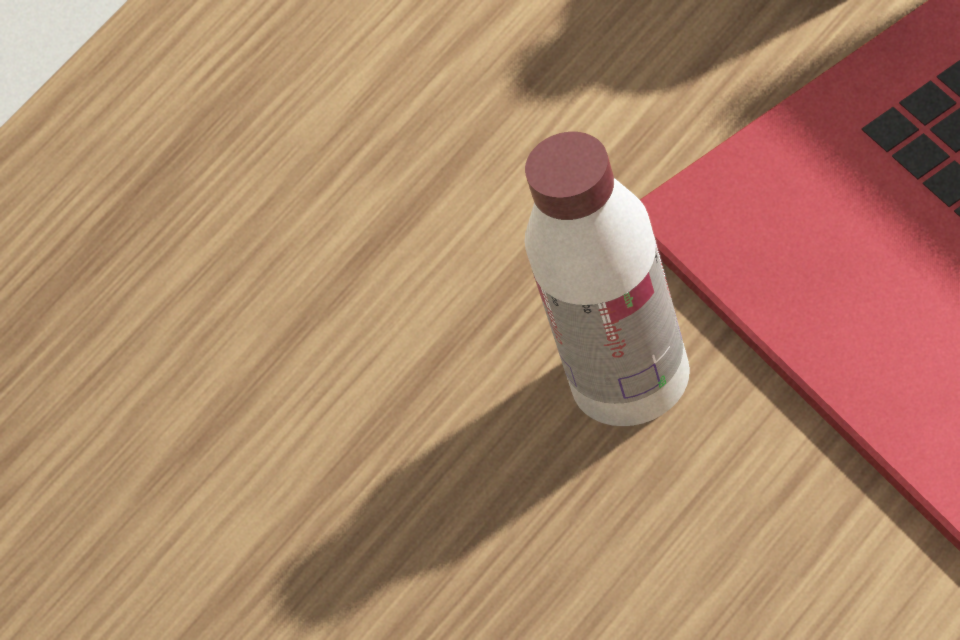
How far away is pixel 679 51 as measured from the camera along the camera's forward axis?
4.696ft

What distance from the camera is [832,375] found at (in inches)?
51.31

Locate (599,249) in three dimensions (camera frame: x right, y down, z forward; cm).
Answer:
(4.3, -2.5, 124.7)

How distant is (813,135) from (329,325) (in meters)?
0.205

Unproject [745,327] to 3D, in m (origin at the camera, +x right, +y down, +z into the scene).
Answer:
(0.101, 0.003, 1.326)

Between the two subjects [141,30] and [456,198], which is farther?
[141,30]

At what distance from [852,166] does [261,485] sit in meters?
0.261

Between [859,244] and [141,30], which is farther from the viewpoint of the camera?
[141,30]

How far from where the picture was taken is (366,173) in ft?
4.683

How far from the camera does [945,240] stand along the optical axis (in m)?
1.330

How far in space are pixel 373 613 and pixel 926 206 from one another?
264mm

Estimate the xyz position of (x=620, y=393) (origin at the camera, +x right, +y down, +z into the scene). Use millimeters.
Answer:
(53, 28, 1307)

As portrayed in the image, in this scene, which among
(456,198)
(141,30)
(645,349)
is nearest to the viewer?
(645,349)

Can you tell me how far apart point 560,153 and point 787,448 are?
151 mm

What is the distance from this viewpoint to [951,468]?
1268 mm

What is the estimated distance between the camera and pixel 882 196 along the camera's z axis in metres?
1.349

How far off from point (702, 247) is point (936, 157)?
0.097m

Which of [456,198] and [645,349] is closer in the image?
[645,349]

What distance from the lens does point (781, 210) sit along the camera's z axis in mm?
1355

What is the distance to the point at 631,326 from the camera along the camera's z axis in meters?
1.278

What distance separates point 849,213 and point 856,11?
115mm

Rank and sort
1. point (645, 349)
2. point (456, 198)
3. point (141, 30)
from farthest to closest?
1. point (141, 30)
2. point (456, 198)
3. point (645, 349)

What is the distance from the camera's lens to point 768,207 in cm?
135.8
